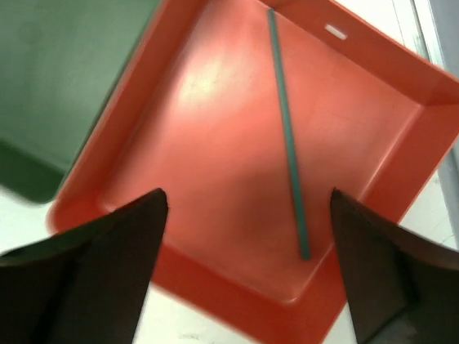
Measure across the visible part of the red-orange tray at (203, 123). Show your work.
Physical size ≈ 19.6 cm
Edge pixels: (166, 289), (348, 10)
Size in the image = sqrt((348 - 166)^2 + (289 - 10)^2) = 333 px
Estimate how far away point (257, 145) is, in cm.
24.1
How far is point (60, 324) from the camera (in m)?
0.072
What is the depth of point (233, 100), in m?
0.236
